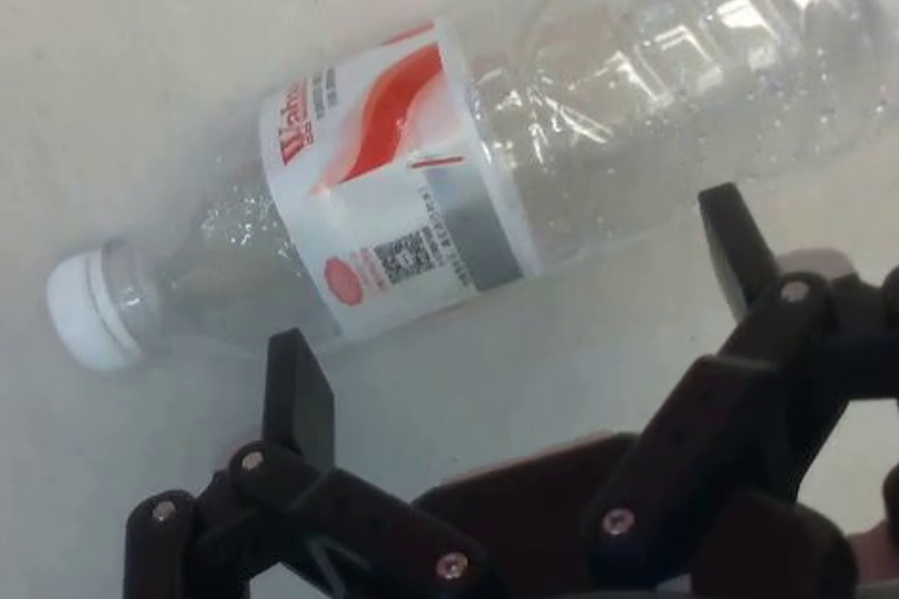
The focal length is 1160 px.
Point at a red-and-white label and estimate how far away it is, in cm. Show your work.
Position in the image: (371, 144)
Opposite edges: (339, 65), (429, 312)
Size in the image = sqrt((429 - 339)**2 + (312 - 65)**2) = 263 px
Physical size ~ 6.1 cm
Depth = focal length * physical size / size in the image = 1160 * 6.1 / 263 = 26.9 cm
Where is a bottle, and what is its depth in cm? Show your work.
Position in the image: (523, 134)
Opposite edges: (453, 9), (564, 267)
Size in the image = sqrt((564 - 453)**2 + (267 - 9)**2) = 281 px
Physical size ~ 6.5 cm
Depth = focal length * physical size / size in the image = 1160 * 6.5 / 281 = 26.8 cm
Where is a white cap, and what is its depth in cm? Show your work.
Position in the image: (86, 319)
Opposite edges: (68, 260), (112, 370)
Size in the image = sqrt((112 - 68)**2 + (370 - 260)**2) = 118 px
Physical size ~ 3.0 cm
Depth = focal length * physical size / size in the image = 1160 * 3.0 / 118 = 29.5 cm
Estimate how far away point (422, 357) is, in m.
0.36
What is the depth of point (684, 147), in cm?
25.3
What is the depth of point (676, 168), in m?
0.26
